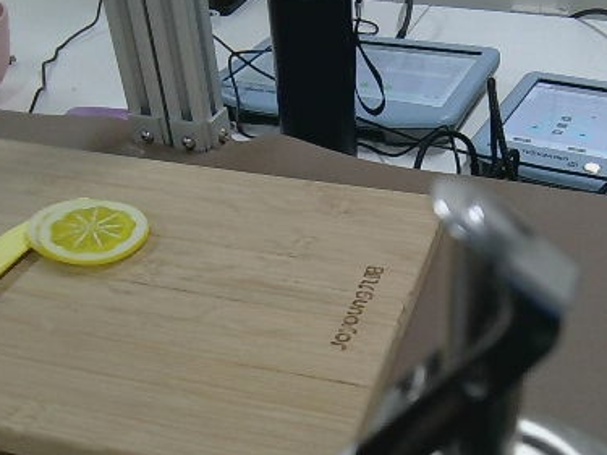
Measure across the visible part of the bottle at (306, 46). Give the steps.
Physical size ≈ 6.8 cm
Edge pixels: (274, 49), (355, 44)
Size in pixels = √((355 - 274)² + (49 - 44)²) = 81 px
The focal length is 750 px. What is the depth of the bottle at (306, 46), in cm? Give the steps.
Depth = focal length × physical size / size in pixels = 750 × 6.8 / 81 = 63.0 cm
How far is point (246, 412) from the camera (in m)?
0.33
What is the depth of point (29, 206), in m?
0.46
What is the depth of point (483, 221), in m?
0.14
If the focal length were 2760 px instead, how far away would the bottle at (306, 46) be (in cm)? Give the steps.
Depth = focal length × physical size / size in pixels = 2760 × 6.8 / 81 = 231.7 cm
